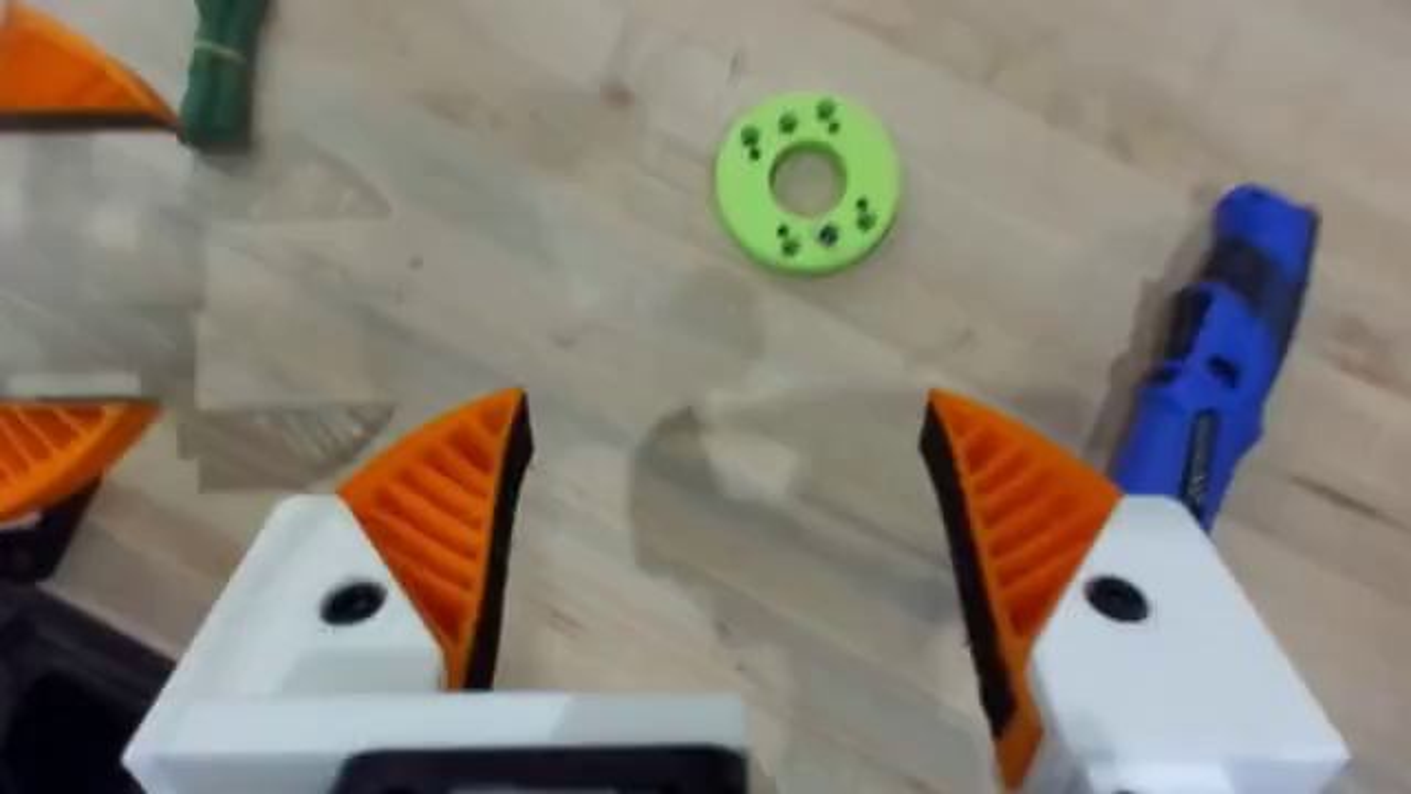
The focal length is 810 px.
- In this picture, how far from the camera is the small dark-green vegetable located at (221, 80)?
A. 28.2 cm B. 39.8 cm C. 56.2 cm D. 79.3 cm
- B
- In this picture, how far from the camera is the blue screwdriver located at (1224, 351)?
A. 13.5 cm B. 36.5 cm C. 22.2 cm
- B
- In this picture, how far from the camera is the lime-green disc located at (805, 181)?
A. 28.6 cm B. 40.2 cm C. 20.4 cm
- B
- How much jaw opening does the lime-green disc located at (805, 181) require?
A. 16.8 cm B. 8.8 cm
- B
